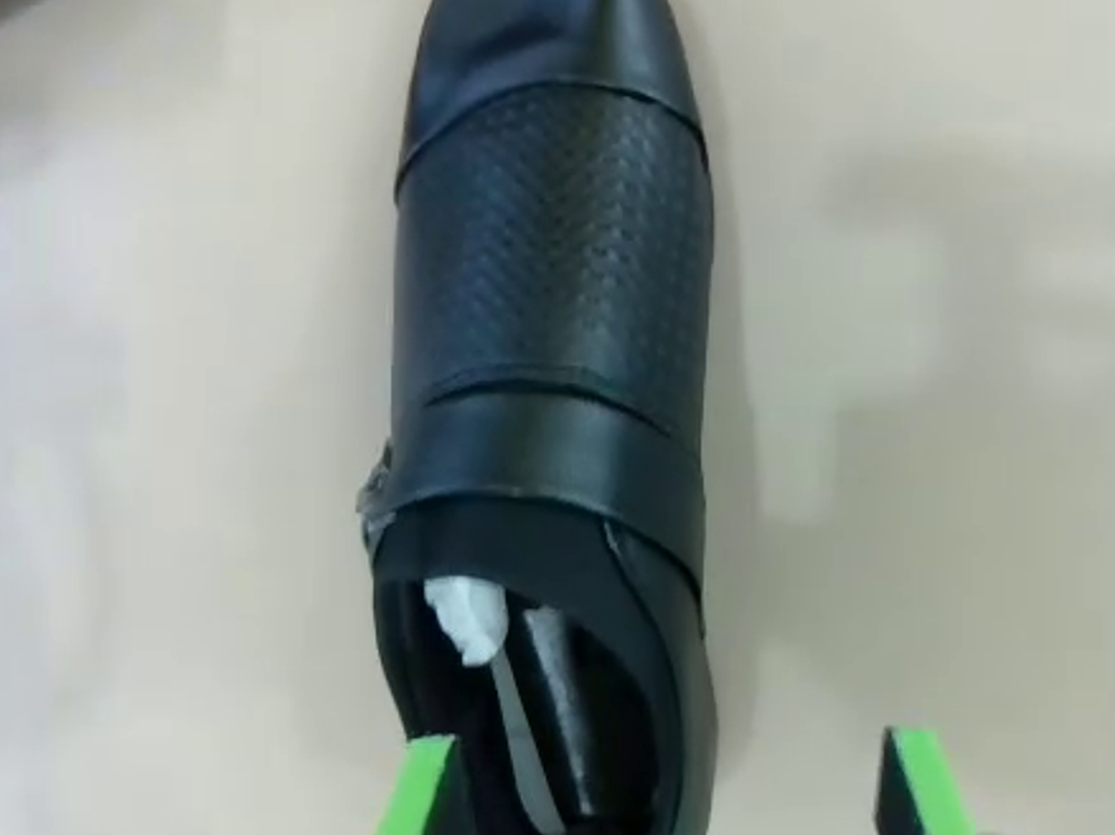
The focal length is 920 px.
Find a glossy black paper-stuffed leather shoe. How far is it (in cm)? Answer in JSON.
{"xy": [534, 506], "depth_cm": 17.4}
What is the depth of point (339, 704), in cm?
30.5
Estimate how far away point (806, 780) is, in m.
0.277
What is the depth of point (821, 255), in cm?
23.5
